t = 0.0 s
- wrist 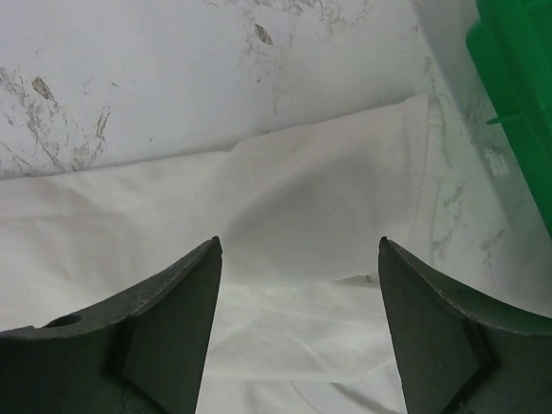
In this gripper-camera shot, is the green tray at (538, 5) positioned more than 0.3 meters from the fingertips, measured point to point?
No
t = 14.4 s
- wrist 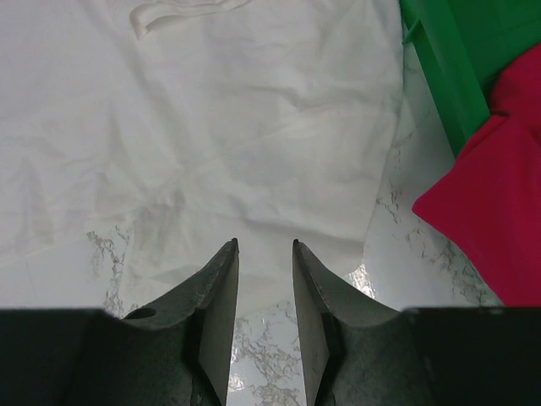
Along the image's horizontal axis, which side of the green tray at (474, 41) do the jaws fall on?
Left
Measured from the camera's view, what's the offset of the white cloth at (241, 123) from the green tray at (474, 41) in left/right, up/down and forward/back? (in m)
0.164 meters left, 0.053 meters down, 0.019 meters forward
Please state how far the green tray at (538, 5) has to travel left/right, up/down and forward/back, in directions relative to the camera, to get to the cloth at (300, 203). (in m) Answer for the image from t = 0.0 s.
0.125 meters left, 0.104 meters down, 0.004 meters forward
